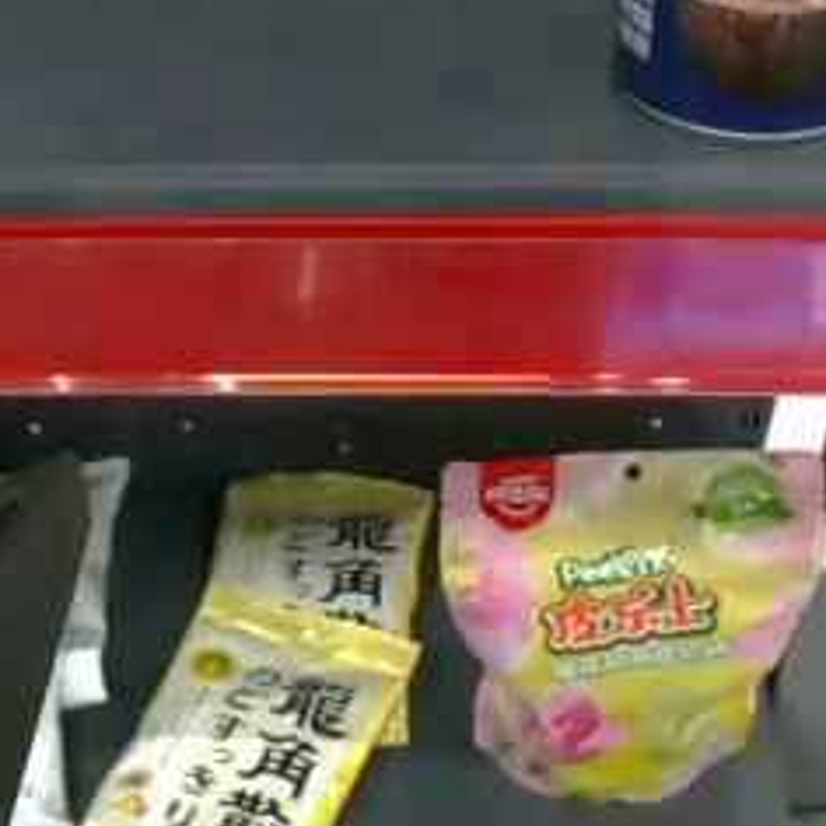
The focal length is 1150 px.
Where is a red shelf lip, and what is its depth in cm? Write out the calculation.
Location: (635, 302)
Edges: (252, 218), (252, 390)
Span in the image = 390 - 218 = 172 px
True span ≈ 3.8 cm
Distance = focal length × true span / span in the image = 1150 × 3.8 / 172 = 25.4 cm
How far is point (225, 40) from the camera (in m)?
0.30
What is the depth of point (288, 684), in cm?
63.7
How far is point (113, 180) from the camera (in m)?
0.25
